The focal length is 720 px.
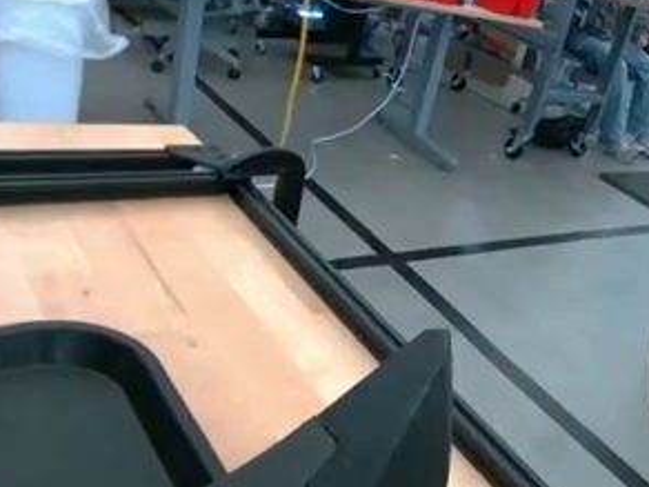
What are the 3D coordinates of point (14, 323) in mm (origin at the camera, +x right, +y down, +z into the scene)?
(-190, 50, 506)

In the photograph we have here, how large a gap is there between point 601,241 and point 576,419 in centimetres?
125.1

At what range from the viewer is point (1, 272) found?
58.5 cm

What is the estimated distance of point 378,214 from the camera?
2.707m

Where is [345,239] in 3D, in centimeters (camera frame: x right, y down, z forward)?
(8.0, -1.5, 248.2)

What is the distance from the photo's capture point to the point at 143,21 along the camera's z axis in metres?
3.639

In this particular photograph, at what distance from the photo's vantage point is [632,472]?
169.4 centimetres

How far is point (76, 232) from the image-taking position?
25.69 inches

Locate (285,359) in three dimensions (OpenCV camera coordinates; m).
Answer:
(-0.026, 0.085, 0.549)

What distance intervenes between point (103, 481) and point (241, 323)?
174mm

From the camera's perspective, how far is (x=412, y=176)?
3079 mm

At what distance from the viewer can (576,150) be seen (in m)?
3.778

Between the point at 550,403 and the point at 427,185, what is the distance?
1.345 meters

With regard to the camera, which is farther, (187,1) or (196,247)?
(187,1)

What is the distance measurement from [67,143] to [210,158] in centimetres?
13.5

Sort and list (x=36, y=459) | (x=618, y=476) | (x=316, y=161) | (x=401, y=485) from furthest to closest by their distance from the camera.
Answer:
(x=316, y=161)
(x=618, y=476)
(x=36, y=459)
(x=401, y=485)

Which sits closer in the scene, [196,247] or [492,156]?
[196,247]

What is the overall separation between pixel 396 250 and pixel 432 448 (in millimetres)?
2414

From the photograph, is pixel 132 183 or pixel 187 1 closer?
pixel 132 183

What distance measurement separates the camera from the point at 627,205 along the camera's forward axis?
333.1 cm

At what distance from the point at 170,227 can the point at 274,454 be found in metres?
0.629

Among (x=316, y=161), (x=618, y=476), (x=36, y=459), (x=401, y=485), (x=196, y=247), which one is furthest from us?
(x=316, y=161)

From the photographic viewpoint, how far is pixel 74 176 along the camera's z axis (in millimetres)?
707
